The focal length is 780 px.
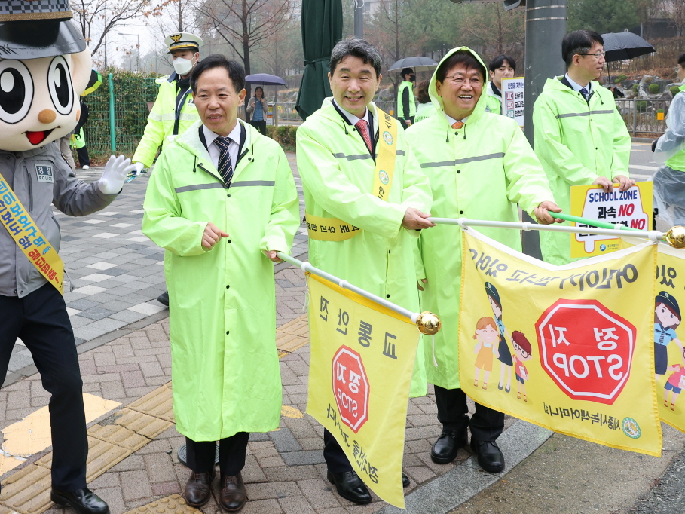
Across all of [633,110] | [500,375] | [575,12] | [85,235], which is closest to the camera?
[500,375]

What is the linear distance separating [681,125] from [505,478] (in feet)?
14.3

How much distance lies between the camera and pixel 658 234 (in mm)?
2915

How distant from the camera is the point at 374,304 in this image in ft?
10.1

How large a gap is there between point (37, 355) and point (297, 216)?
132 cm

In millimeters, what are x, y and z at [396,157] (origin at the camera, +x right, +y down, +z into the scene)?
(256, -475, 3737)

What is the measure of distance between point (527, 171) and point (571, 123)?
1.94 meters

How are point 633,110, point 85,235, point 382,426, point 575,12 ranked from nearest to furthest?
point 382,426 → point 85,235 → point 633,110 → point 575,12

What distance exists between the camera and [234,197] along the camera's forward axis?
136 inches

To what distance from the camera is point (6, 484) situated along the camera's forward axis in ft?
12.1

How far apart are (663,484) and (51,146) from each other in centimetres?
334

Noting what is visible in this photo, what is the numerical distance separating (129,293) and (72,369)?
3875mm

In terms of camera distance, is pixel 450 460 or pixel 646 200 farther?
pixel 646 200

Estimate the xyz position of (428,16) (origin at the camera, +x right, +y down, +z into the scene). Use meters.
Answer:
(5.09, -14.37, 46.31)

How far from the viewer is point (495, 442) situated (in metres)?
4.21

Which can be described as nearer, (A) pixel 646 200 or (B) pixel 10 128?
(B) pixel 10 128

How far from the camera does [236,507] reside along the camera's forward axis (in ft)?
11.6

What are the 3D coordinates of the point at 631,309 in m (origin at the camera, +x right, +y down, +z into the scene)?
(1.06, 0.19, 3.00)

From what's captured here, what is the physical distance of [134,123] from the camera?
2063 centimetres

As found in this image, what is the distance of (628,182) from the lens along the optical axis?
207 inches

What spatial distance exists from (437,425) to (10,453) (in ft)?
7.71

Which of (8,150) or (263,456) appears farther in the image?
(263,456)

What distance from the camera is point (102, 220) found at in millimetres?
10920
